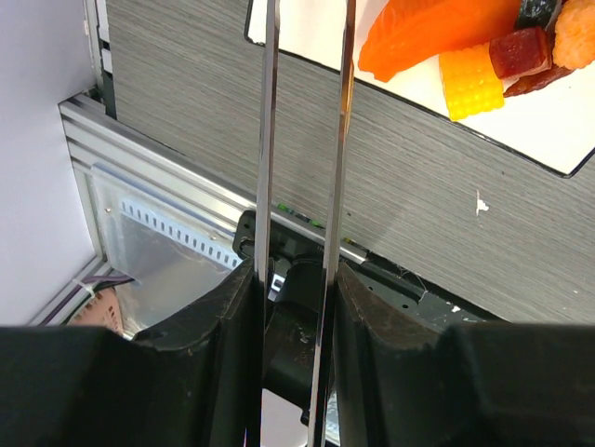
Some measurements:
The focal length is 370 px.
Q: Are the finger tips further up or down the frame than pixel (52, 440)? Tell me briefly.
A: In the frame, the finger tips appear further up.
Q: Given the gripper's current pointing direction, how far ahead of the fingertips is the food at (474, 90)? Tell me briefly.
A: Looks like 8.4 centimeters.
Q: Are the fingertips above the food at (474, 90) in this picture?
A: No.
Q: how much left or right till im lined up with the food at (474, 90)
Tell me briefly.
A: 8.9 centimeters right.
